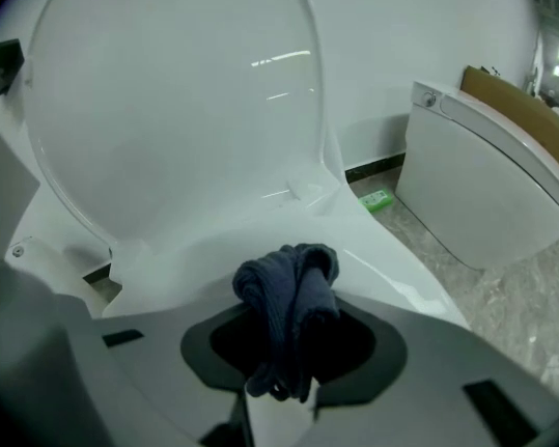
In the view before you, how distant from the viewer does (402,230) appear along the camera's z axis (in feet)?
1.73

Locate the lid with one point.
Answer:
(167,83)

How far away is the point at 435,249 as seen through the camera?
0.44 meters

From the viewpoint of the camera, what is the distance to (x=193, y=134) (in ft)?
0.42

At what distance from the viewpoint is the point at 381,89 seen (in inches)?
15.74

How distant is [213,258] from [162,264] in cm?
6.3

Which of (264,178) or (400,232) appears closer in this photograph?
(264,178)

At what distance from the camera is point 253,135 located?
0.14m

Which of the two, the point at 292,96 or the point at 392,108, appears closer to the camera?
the point at 292,96

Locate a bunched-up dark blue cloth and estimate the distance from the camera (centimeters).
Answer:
(288,294), 8.4 centimeters

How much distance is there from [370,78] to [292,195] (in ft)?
1.96

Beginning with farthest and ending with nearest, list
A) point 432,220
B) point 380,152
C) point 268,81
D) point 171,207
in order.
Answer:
1. point 380,152
2. point 432,220
3. point 171,207
4. point 268,81

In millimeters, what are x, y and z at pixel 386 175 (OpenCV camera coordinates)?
(568, -252, 702)

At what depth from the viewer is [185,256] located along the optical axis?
0.491ft

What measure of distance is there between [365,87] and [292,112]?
21.23 inches

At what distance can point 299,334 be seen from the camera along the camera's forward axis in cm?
7.1

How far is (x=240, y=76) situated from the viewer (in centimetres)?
10.4

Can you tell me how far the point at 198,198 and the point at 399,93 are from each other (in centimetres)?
80.6

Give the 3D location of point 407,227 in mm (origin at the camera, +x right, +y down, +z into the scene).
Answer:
(522, 24, 526)
